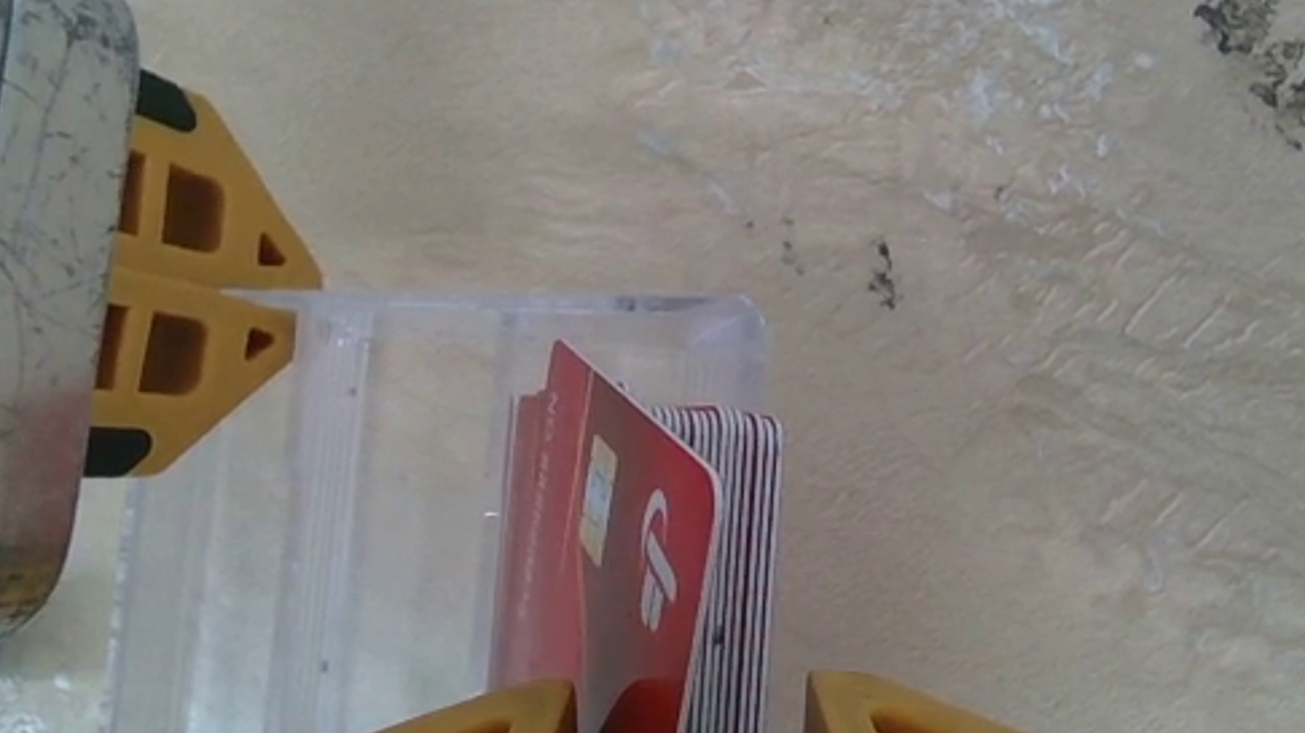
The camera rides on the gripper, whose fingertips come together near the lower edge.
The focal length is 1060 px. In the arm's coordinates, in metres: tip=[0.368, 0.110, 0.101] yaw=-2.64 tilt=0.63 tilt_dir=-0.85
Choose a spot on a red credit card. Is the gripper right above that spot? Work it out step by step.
Red credit card: at (600, 589)
Where the gripper would land: (694, 723)
Error right in the image ≈ -0.009 m
Error up in the image ≈ 0.011 m
Image right, in the arm's axes = (cos(yaw), sin(yaw)) = (cos(-2.64), sin(-2.64)) = (-0.877, -0.481)
Image up, in the arm's axes = (-sin(yaw), cos(yaw)) = (0.481, -0.877)
Move = error right × image right + error up × image up = -0.009 × (-0.877, -0.481) + 0.011 × (0.481, -0.877) = (0.013, -0.005) m
Goal = tip + move = (0.368, 0.110) + (0.013, -0.005) = (0.381, 0.105) m
Length of the move = √(0.013² + (-0.005)²) = 0.014 m
Lined up (within 0.02 m)? 0.014 < 0.02, so yes
